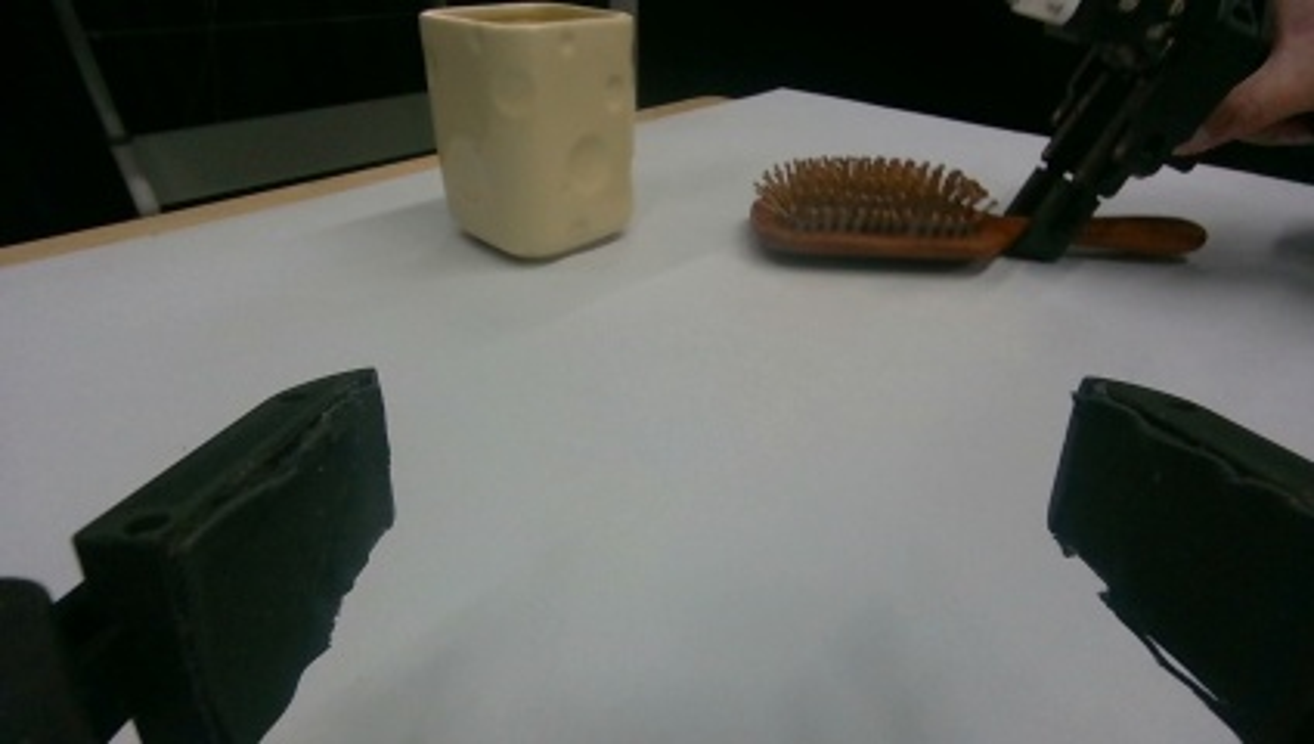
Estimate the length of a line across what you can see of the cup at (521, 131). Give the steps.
True span ≈ 10.0 cm
Opposite edges: (435, 131), (633, 131)
Span in the image = 633 − 435 = 198 px
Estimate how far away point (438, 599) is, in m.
0.18
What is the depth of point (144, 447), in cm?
22.4
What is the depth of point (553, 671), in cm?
16.0
